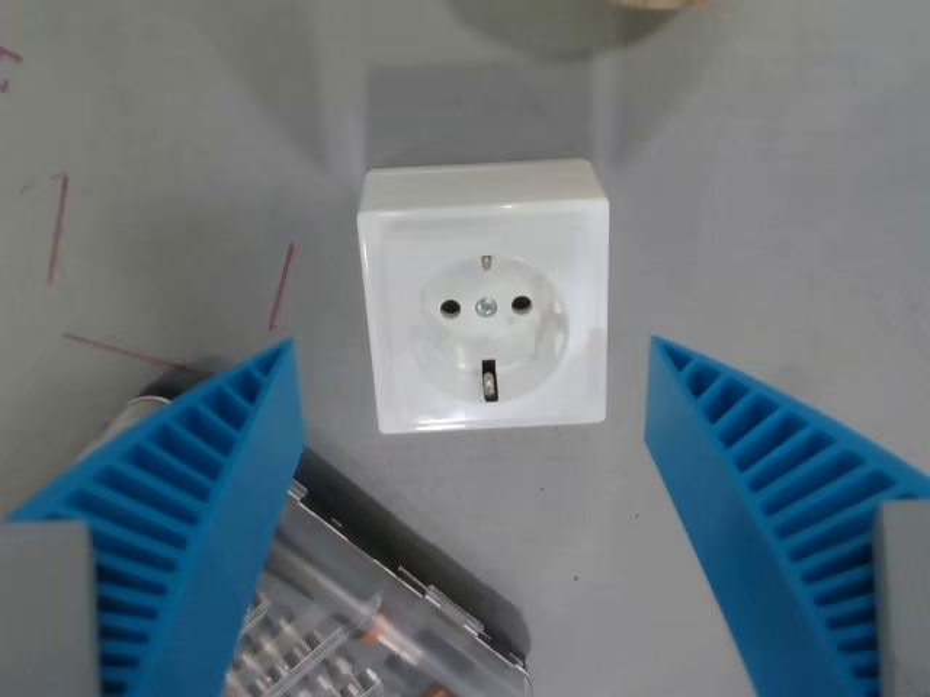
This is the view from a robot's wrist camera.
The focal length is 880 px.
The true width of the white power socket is 2.3 in.
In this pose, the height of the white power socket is 1.9 in.
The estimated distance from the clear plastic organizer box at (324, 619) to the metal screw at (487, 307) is 5.0 in.
